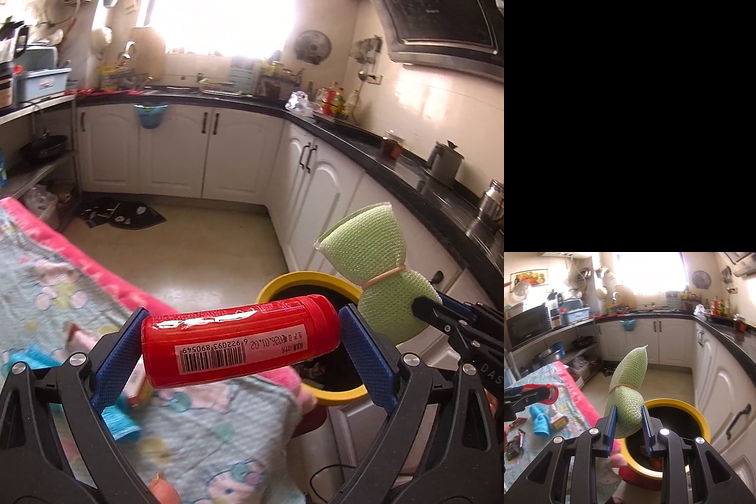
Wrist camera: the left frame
Q1. So how much further back is the dark mat located at (122,215) than the bin located at (292,279), then?
A. 84 centimeters
B. 161 centimeters
C. 44 centimeters
D. 308 centimeters
A1. A

Q2. Quick check: how far is the spot at (372,63) from the sponge located at (369,271)?
A. 97 centimeters
B. 320 centimeters
C. 176 centimeters
D. 584 centimeters
A2. C

Q3. Is it the sponge located at (369,271) or the red plastic bottle located at (238,340) that's closer to the camera?
A. the red plastic bottle
B. the sponge
A3. A

Q4. Is the spot at (134,142) more remote from the camera than the spot at (372,279)?
A. No
B. Yes
A4. B

Q5. which one closer to camera, the spot at (324,223) or the spot at (170,166)?
A. the spot at (170,166)
B. the spot at (324,223)
A5. B

Q6. Distance from the red plastic bottle located at (238,340) to the bin located at (292,279)?
A. 38 centimeters
B. 75 centimeters
A6. A

Q7. How far back from the lens is the spot at (368,72)?
A. 78 centimeters
B. 116 centimeters
A7. B

